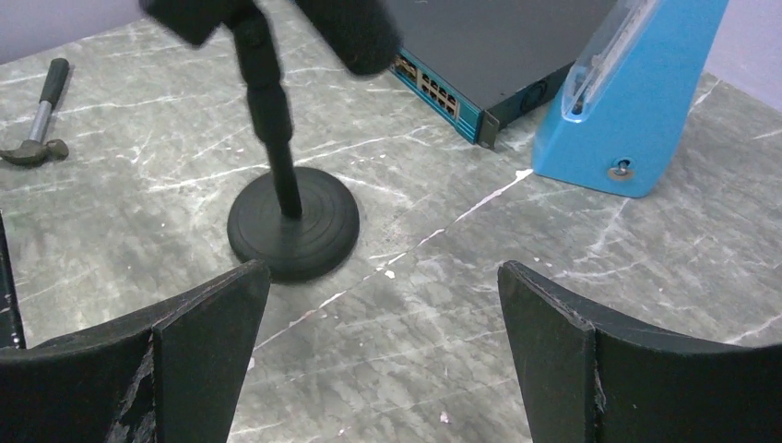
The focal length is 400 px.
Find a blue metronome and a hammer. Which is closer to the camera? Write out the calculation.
Blue metronome: pixel (610, 133), depth: about 32.4 cm
Hammer: pixel (30, 154), depth: about 38.6 cm
Comparison: 32.4 < 38.6
Answer: blue metronome
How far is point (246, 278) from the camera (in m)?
0.130
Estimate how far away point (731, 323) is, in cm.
29.8
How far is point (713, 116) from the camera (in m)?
0.421
